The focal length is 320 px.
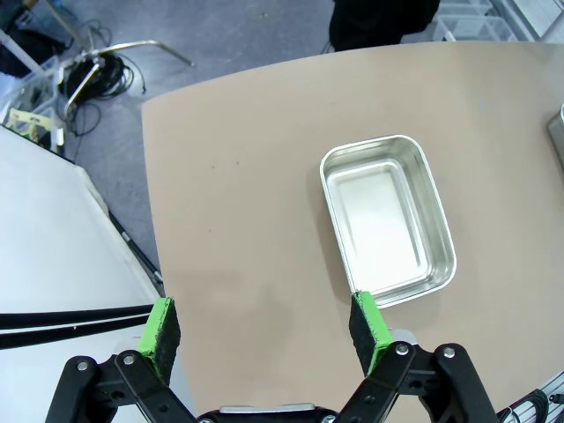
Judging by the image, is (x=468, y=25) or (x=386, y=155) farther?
(x=468, y=25)

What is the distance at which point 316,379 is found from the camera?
358 mm

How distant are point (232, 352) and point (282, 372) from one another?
67mm

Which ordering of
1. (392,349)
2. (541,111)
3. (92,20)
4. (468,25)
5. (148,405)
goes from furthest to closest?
(92,20) → (468,25) → (541,111) → (392,349) → (148,405)

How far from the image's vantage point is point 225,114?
0.431 metres

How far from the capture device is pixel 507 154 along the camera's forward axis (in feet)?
1.250

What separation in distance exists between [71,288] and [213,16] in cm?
152.1

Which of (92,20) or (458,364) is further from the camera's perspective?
(92,20)

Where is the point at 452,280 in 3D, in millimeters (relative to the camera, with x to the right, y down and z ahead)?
(227, 79, 361)

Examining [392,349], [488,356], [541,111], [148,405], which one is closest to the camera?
[148,405]

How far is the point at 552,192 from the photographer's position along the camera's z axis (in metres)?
0.363

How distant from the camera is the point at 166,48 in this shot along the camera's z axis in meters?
1.336

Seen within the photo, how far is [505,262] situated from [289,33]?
4.862ft

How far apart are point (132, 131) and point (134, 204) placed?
0.368 meters

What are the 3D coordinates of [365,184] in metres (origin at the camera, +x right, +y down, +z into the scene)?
(0.114, -0.043, 0.393)

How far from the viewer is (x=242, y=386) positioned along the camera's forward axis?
364mm

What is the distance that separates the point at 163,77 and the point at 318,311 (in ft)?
4.855

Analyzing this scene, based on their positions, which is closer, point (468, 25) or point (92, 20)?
point (468, 25)

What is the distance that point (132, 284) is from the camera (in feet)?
3.776

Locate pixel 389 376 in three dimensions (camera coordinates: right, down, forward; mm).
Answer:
(34, 47, 84)

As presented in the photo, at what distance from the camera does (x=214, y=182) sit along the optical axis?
0.413m

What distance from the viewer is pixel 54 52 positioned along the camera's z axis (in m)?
1.563

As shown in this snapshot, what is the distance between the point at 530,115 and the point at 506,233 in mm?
215
